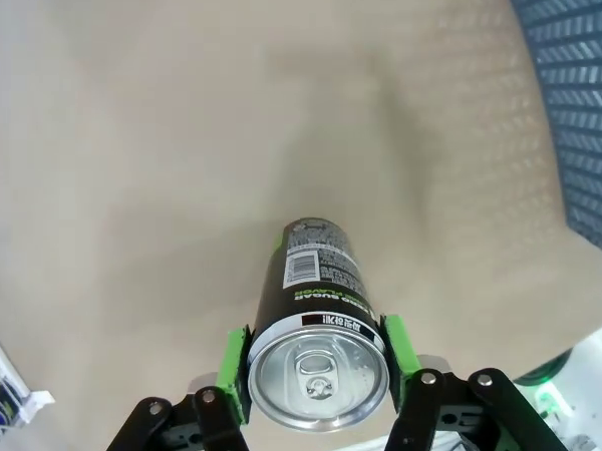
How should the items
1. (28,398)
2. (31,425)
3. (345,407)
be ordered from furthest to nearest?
(31,425), (28,398), (345,407)

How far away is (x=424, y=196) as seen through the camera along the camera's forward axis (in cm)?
26.2

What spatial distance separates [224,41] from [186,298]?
0.196 m

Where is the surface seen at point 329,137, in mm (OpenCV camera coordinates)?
(20, -61, 248)

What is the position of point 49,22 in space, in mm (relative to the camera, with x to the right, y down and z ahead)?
(-201, -164, 207)

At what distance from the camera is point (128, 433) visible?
91mm

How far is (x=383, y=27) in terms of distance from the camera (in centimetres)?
22.6

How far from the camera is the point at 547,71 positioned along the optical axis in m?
0.224

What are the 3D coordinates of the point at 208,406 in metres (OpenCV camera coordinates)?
(-0.030, 0.058, 0.103)

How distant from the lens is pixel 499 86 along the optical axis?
9.45 inches

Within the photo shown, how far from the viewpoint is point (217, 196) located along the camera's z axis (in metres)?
0.256

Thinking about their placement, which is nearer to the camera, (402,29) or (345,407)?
(345,407)

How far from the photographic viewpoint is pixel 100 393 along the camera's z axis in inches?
12.05

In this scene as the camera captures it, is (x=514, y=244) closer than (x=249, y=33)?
No

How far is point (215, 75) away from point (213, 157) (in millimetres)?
58

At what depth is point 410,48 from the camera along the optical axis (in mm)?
231

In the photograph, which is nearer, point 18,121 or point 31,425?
point 18,121

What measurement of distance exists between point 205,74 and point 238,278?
0.153m

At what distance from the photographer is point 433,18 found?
0.737ft

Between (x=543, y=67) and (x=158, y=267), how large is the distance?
1.145 ft

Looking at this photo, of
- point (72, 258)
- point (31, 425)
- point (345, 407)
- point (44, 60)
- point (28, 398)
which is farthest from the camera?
point (31, 425)

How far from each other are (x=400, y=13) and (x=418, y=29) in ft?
0.057

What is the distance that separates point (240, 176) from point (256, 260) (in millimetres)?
64
